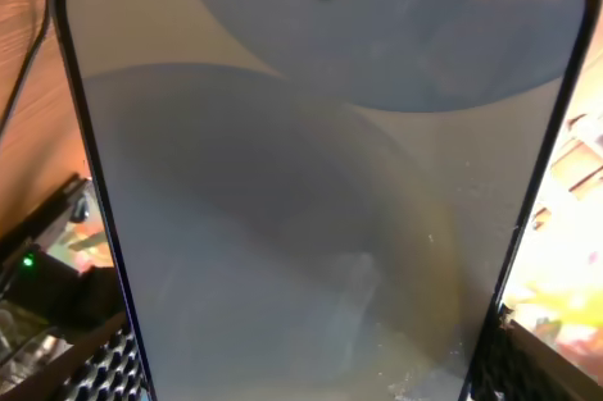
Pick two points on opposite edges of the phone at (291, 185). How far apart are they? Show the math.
Physical size: about 7.7 cm
Edge pixels: (96, 185), (538, 185)
Size in the image = 538 - 96 = 442 px
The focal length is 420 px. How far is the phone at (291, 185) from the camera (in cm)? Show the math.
Depth = focal length * physical size / size in the image = 420 * 7.7 / 442 = 7.3 cm
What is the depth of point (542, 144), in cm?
6.8
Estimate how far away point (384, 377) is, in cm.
9.0
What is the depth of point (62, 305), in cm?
44.8
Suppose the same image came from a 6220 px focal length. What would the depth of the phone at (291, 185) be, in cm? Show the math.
Depth = focal length * physical size / size in the image = 6220 * 7.7 / 442 = 108.4 cm
